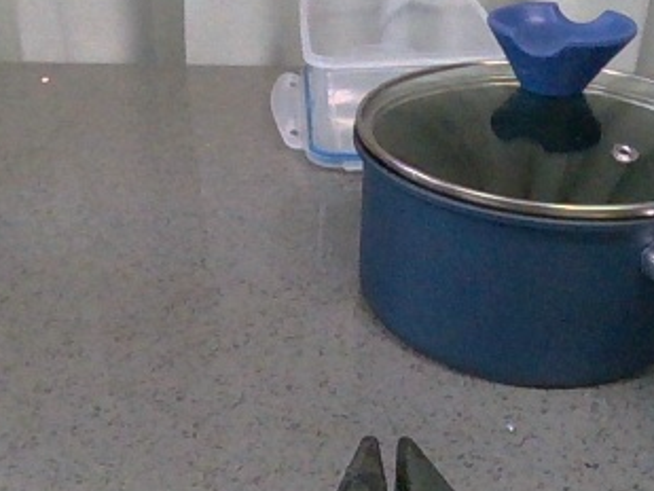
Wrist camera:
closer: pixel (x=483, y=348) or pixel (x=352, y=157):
pixel (x=483, y=348)
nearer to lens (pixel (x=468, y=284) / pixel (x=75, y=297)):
pixel (x=468, y=284)
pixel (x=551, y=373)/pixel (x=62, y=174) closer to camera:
pixel (x=551, y=373)
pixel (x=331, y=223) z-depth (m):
0.49
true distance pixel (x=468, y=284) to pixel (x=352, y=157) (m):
0.22
